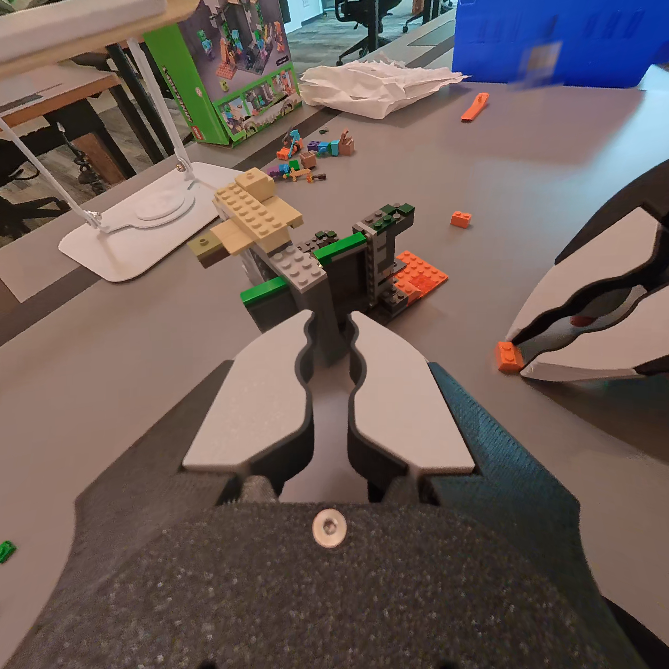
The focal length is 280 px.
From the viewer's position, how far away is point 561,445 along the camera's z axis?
15.8 centimetres

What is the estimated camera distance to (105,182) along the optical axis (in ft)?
6.953

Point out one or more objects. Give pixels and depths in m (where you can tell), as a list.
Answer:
- grey counter [145,362]: 0.230 m
- half-built lego model [325,260]

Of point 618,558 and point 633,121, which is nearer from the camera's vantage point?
point 618,558

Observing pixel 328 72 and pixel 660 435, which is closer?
pixel 660 435

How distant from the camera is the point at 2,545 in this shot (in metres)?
0.162

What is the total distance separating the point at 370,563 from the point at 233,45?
0.598 meters

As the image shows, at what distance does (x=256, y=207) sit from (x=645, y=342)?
201 millimetres

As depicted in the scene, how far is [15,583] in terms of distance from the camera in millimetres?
154

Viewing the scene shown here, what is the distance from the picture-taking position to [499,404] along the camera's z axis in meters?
0.175

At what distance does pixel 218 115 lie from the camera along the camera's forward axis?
42.0cm

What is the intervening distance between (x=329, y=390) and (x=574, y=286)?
6.12 inches

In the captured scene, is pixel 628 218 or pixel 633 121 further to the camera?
pixel 633 121

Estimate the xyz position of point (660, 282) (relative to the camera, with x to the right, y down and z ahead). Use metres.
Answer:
(0.166, -0.026, 0.142)

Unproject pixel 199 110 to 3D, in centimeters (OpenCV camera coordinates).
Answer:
(-20.6, -34.3, 43.0)

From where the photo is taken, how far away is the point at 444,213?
0.948ft

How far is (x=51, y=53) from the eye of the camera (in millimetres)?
229

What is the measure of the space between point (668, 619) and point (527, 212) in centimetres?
28.8
